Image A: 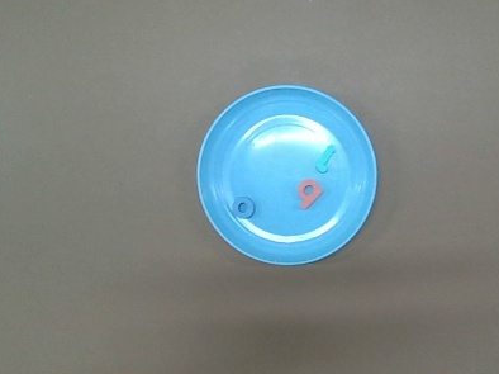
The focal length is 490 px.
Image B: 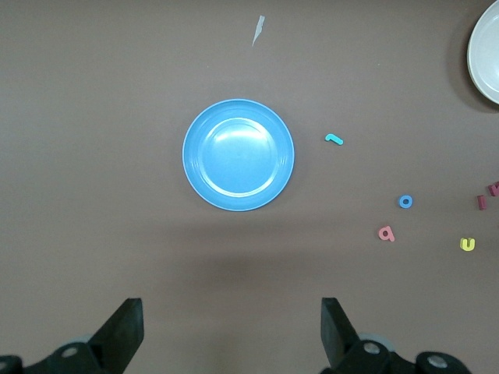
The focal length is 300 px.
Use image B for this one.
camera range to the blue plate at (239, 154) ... 21.7 inches.
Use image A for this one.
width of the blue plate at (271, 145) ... 7.8 inches.
